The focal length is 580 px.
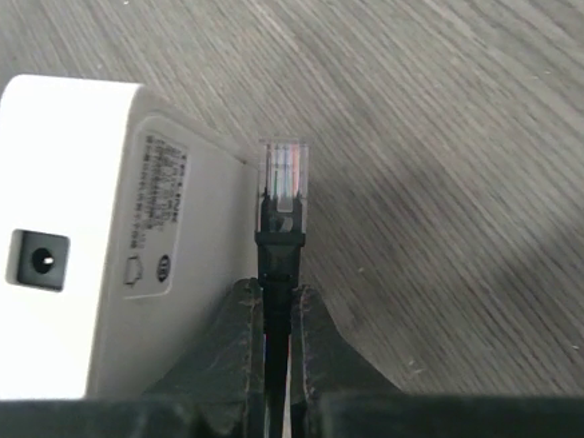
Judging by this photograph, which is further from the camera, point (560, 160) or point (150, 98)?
point (560, 160)

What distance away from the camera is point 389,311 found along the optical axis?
0.16 meters

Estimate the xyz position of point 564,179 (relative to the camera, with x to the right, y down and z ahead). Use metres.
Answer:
(0.062, -0.009, 0.131)

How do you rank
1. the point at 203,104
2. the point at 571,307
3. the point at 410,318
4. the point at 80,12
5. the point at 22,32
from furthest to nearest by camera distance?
1. the point at 22,32
2. the point at 80,12
3. the point at 203,104
4. the point at 410,318
5. the point at 571,307

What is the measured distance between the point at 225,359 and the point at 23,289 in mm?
32

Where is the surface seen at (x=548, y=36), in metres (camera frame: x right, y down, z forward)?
(0.059, -0.042, 0.133)

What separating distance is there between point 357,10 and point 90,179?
110 millimetres

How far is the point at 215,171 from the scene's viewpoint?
0.12 metres

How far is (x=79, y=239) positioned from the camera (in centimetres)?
8.4

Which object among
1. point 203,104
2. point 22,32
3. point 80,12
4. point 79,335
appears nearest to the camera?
point 79,335

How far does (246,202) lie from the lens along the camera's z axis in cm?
13.6

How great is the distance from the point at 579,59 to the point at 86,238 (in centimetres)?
11.1

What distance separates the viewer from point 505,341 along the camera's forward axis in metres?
0.14

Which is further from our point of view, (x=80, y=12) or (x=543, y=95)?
(x=80, y=12)

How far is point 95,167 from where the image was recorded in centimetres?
8.4

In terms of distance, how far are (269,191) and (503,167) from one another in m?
0.06

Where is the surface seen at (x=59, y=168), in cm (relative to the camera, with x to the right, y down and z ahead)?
(-3.4, -0.7, 8.5)

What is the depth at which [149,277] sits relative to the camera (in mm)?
94

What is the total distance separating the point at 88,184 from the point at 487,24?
0.350ft

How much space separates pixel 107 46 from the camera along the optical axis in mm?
247

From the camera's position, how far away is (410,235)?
155 millimetres

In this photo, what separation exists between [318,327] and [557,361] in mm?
61

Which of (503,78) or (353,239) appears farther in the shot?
(353,239)
